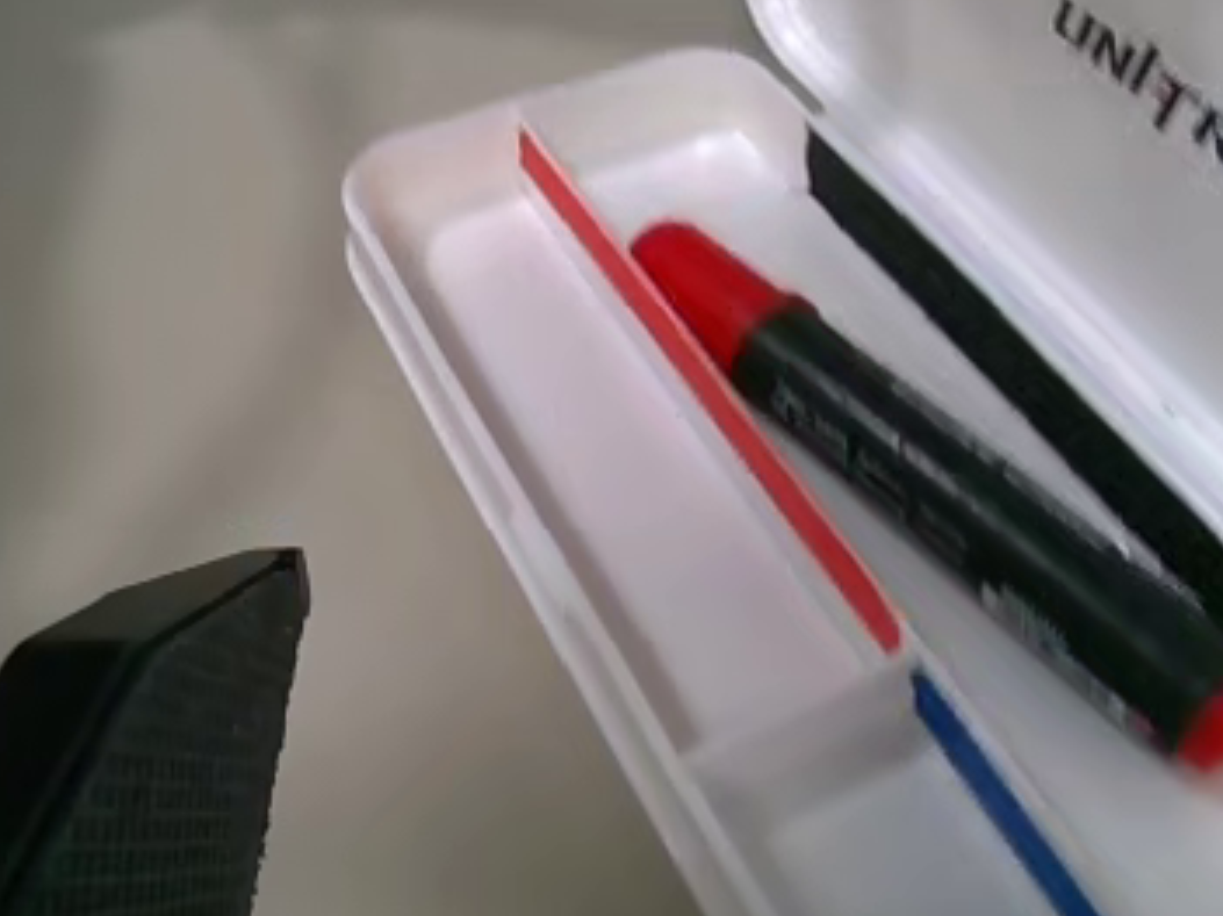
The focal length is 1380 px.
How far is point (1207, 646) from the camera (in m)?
0.181
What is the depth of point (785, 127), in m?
0.268
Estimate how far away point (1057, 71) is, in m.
0.211
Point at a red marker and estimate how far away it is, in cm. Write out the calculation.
Pixel: (1081, 604)
Edges: (913, 537), (987, 449)
Apparent span = √((987 - 913)² + (537 - 449)²) = 115 px
Real span ≈ 1.7 cm
Depth = focal length × real span / apparent span = 1380 × 1.7 / 115 = 20.4 cm
